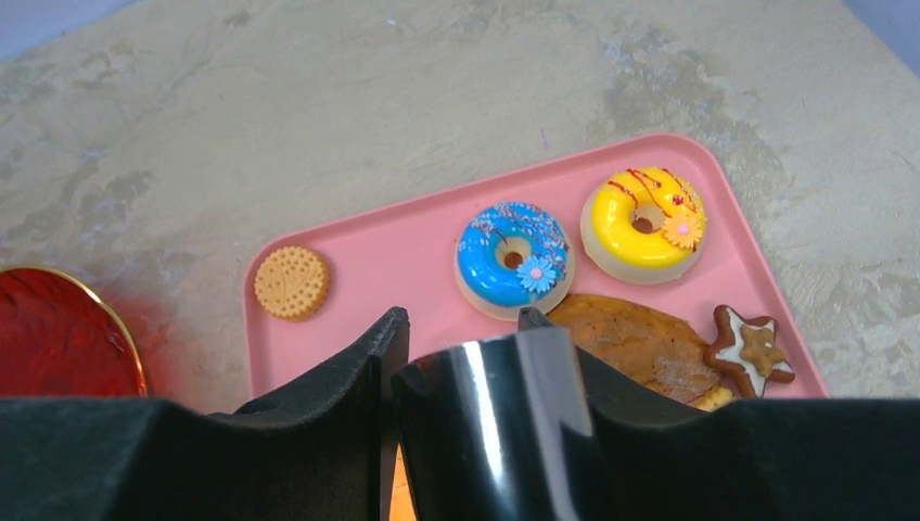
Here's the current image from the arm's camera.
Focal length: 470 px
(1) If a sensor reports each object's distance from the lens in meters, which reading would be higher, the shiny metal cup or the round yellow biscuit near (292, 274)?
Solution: the round yellow biscuit
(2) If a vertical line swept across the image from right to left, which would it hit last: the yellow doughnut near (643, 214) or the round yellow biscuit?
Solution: the round yellow biscuit
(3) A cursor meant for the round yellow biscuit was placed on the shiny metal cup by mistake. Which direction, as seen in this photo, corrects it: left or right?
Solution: left
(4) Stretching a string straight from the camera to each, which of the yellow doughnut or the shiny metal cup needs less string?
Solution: the shiny metal cup
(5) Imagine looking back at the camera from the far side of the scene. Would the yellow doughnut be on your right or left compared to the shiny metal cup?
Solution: left
